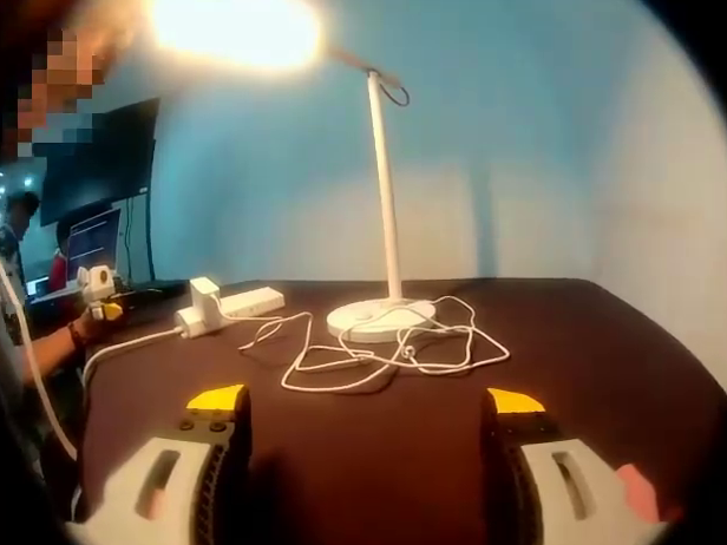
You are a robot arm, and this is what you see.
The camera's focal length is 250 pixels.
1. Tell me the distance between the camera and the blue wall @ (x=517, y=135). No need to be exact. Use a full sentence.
The blue wall @ (x=517, y=135) has a depth from the camera of 47 centimeters.
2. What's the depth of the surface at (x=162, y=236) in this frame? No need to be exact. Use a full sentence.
The surface at (x=162, y=236) is at a depth of 161 centimeters.
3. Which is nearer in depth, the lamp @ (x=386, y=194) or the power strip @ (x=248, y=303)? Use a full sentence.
Between the lamp @ (x=386, y=194) and the power strip @ (x=248, y=303), the one that comes first in depth is the lamp.
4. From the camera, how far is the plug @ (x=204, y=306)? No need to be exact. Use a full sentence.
Looking through the camera, the plug @ (x=204, y=306) is about 30 centimeters away.
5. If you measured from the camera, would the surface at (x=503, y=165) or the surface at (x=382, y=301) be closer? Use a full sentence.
From the camera's viewpoint, the closer of the surface at (x=503, y=165) and the surface at (x=382, y=301) is the surface at (x=382, y=301).
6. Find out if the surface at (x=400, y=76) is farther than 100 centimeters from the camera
No
